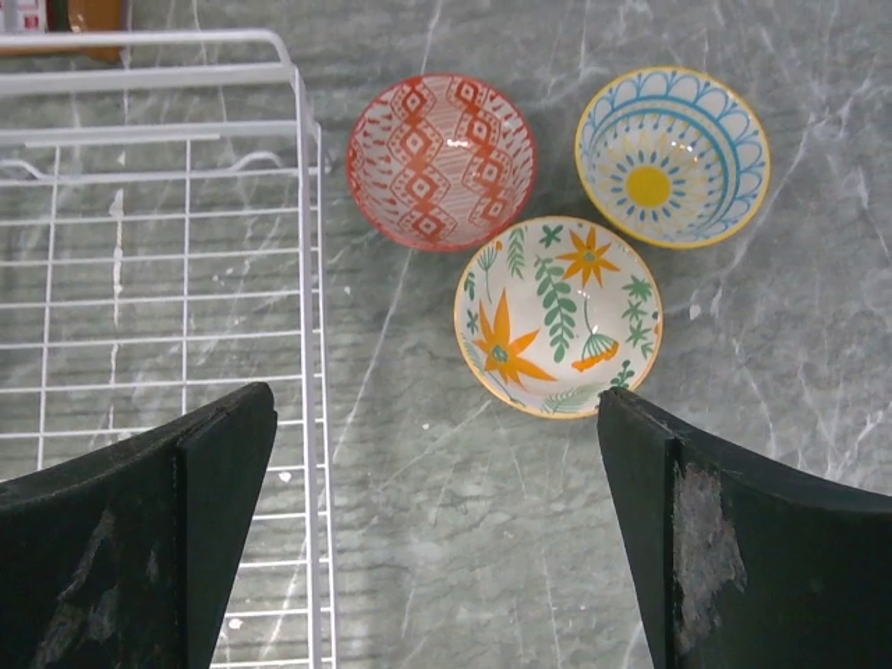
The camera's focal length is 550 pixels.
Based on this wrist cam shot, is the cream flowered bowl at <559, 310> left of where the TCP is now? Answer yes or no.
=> no
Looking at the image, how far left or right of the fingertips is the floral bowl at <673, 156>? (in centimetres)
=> 15.6 to the right
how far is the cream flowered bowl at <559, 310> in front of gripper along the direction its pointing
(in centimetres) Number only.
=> 16.4
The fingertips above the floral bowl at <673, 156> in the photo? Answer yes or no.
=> no
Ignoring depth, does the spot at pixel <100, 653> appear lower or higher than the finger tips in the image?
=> lower
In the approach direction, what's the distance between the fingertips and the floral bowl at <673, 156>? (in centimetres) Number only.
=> 25.8
